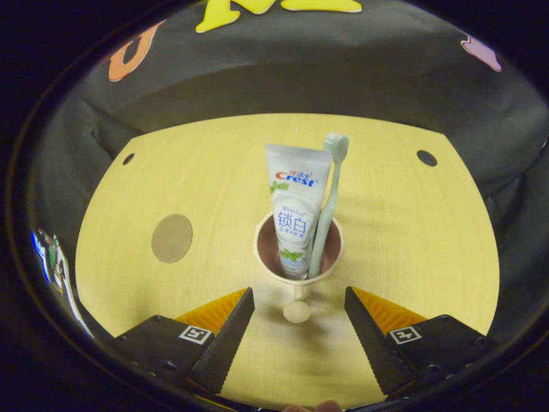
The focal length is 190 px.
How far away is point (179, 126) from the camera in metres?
0.494

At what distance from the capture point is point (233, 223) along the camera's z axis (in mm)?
280

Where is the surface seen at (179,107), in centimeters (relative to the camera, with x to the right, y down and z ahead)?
(-30.1, -33.2, 41.8)

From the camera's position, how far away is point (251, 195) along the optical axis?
11.89 inches

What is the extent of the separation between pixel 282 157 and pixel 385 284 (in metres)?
0.227

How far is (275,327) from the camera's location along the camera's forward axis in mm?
191

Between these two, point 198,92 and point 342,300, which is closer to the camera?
point 342,300

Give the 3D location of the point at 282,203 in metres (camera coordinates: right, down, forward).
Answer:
(0.006, -0.002, 0.139)

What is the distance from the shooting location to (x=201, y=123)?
471 mm

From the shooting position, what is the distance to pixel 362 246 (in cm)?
23.0

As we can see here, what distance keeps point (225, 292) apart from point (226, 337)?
0.542 feet

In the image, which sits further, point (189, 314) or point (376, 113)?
point (376, 113)

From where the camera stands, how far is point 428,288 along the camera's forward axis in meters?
0.172

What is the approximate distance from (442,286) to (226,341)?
305 millimetres

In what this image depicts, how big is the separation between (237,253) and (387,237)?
0.222m

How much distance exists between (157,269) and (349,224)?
0.332 meters

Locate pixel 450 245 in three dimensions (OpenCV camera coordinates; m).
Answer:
(0.294, 0.075, 0.193)

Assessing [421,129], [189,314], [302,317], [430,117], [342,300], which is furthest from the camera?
[421,129]

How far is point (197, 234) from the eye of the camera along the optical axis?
279 mm

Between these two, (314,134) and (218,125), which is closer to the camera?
(314,134)

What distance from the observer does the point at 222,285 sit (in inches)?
9.08

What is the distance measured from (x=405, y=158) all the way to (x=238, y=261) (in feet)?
1.269

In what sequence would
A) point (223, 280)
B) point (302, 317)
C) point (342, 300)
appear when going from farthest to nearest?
point (223, 280)
point (342, 300)
point (302, 317)
